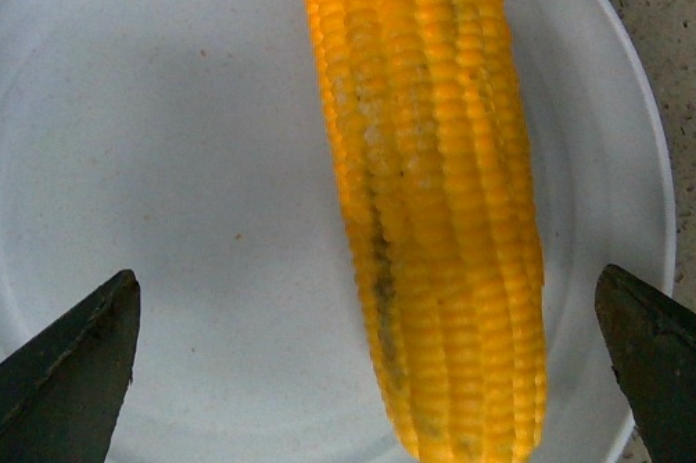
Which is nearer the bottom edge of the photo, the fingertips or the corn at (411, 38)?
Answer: The fingertips.
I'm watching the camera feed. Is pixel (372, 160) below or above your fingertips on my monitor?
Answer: Above.
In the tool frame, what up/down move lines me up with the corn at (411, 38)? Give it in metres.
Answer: Up 0.032 m.
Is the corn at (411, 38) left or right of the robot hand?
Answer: Right.
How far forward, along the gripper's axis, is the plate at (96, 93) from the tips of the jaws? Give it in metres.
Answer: ~0.075 m.
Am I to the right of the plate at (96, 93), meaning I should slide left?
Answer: Yes.
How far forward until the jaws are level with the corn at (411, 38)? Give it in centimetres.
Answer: ~4.3 cm.
